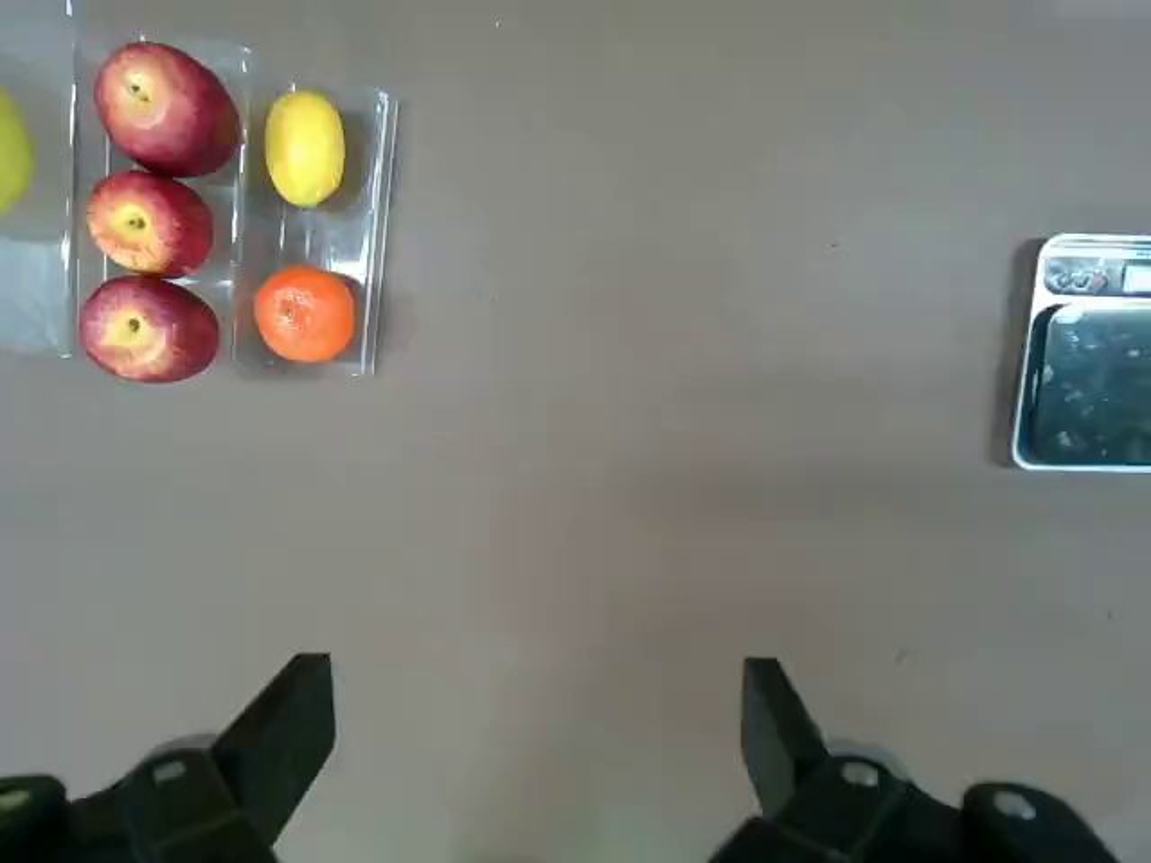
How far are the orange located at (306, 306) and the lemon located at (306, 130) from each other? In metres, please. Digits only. 0.125
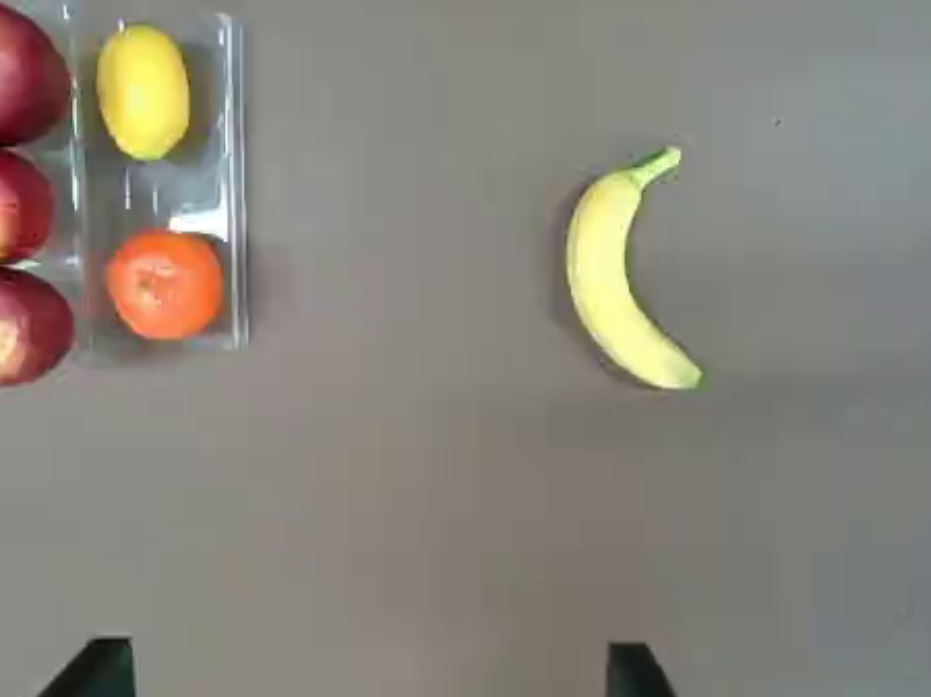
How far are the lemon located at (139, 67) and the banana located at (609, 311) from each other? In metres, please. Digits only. 0.348
